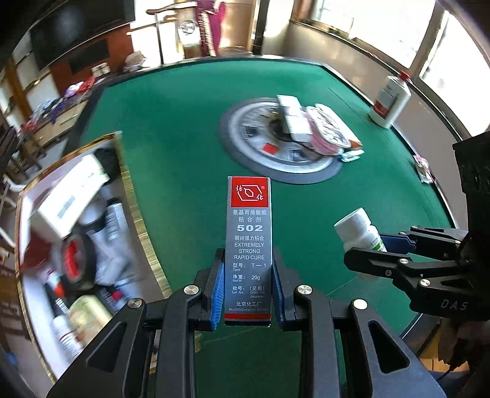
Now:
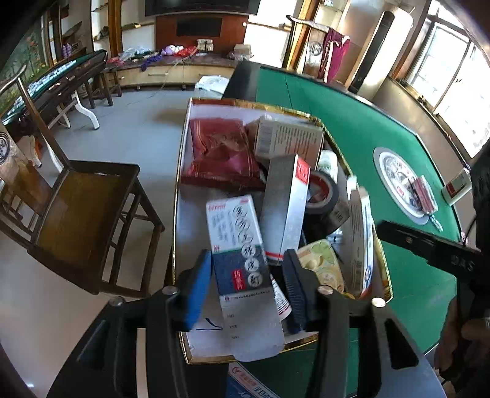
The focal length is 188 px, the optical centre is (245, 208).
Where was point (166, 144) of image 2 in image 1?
hidden
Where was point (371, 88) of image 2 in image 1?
[275, 39]
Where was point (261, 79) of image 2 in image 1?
[100, 105]
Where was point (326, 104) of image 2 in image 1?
[165, 90]
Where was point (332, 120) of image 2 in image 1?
[162, 109]
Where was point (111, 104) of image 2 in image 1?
[41, 167]
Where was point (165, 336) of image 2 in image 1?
on the gripper
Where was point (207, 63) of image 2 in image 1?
hidden
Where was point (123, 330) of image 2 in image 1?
on the gripper
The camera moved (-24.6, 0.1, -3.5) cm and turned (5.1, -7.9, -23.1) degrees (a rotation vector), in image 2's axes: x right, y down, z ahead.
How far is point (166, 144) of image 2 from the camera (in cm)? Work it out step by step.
Same point in image 1: hidden, so can't triangulate
Estimated depth ≈ 119.9 cm
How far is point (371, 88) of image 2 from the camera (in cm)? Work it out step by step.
Same point in image 1: (275, 39)
Lens distortion: too large to triangulate
Estimated depth ≈ 133.4 cm
